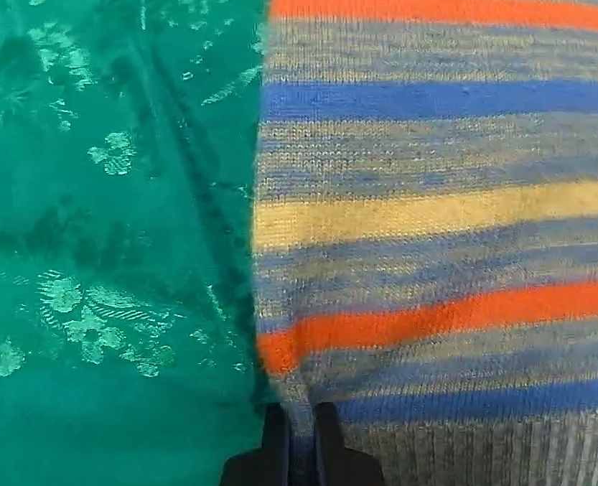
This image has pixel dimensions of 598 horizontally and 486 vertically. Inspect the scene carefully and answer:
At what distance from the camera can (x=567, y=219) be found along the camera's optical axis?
0.292 ft

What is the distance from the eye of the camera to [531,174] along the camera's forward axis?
91 millimetres

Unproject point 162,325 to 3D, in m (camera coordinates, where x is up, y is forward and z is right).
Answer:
(-0.019, 0.102, -0.033)

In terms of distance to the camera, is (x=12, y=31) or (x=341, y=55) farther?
(x=12, y=31)

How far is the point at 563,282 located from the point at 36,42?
16.3cm

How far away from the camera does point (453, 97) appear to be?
0.306 ft

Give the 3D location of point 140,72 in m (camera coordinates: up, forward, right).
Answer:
(0.046, 0.106, -0.041)

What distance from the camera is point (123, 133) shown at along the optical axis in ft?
0.341

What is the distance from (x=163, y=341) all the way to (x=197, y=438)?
2.6 cm

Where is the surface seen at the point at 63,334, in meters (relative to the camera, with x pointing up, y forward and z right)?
(-0.022, 0.101, -0.061)

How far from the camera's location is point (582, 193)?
3.48 inches

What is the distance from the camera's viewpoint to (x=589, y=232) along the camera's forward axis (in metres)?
0.087

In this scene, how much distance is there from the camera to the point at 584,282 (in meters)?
0.087

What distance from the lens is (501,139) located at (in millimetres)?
92

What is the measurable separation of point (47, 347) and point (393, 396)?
0.289 feet

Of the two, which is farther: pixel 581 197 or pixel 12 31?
pixel 12 31

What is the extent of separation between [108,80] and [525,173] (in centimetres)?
10.7

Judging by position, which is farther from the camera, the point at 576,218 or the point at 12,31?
the point at 12,31

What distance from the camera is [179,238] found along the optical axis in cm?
10.3

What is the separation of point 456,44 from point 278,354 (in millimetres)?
84
